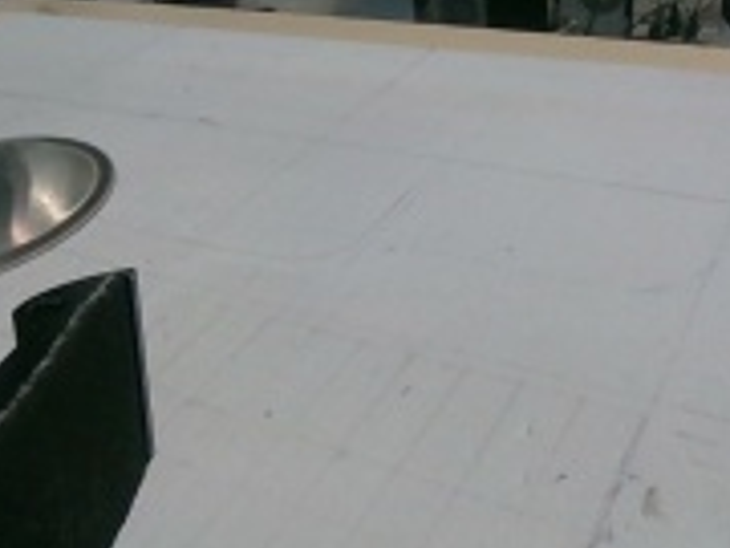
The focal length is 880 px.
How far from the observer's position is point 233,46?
577 mm

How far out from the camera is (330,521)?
243 mm

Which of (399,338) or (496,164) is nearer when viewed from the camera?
(399,338)

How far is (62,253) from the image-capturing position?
382 mm

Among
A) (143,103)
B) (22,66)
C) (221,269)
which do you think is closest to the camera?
(221,269)

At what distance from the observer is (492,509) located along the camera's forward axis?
239mm

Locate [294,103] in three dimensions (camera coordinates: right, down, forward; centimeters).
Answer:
(-3.9, -9.4, 48.9)

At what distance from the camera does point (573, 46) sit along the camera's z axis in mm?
509

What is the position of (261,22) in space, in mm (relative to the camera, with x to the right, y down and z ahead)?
(-71, -174, 614)

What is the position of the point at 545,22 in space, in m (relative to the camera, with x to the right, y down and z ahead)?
(0.405, -0.562, 1.975)

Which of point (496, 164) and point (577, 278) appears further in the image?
point (496, 164)

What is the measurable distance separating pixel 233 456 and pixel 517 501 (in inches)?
3.41

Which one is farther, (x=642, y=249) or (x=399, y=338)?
(x=642, y=249)

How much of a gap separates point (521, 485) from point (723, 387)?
0.243ft

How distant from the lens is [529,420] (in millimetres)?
266

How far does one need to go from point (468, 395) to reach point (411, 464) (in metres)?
0.033

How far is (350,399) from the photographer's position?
0.929 ft

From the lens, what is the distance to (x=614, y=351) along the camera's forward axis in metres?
0.288

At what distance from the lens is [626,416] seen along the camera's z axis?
263mm

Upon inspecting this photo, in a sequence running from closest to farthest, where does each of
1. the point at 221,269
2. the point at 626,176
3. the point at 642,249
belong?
1. the point at 642,249
2. the point at 221,269
3. the point at 626,176

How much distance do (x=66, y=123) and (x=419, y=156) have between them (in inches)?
8.41

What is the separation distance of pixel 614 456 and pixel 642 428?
0.58 inches
